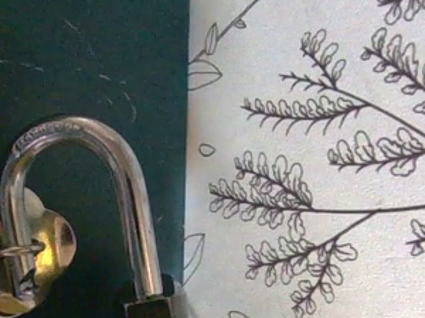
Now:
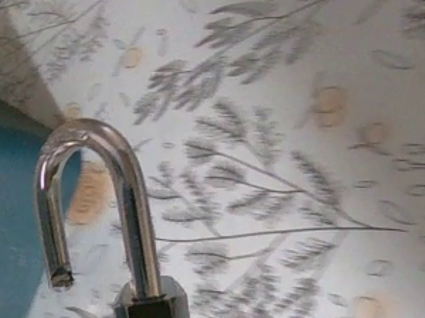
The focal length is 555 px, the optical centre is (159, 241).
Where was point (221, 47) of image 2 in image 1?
out of view
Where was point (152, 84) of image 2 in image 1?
out of view
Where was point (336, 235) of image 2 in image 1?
out of view
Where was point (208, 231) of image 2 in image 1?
out of view
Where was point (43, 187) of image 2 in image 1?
moved
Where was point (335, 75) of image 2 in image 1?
out of view
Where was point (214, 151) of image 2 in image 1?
out of view
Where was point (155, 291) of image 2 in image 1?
moved
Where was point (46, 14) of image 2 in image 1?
out of view
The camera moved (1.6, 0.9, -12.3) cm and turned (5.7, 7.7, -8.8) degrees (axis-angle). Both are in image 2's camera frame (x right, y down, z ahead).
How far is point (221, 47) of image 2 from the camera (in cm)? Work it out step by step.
In image 1: out of view, so can't triangulate
Depth ~ 21.2 cm
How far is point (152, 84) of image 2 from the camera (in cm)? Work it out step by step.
In image 1: out of view, so can't triangulate
Depth ~ 23.5 cm
